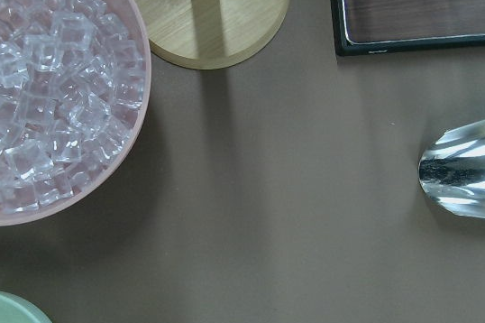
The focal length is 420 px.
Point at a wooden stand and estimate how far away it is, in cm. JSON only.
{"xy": [205, 8], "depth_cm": 36.4}
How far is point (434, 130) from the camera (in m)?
0.371
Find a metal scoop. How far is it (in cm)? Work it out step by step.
Location: (462, 179)
Edge pixels: (460, 126), (460, 215)
Size in pixels = 215 - 126 = 89 px
Real size ~ 7.5 cm
Depth = focal length * real size / size in pixels = 420 * 7.5 / 89 = 35.4 cm
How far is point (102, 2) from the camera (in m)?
0.313
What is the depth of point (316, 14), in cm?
37.7
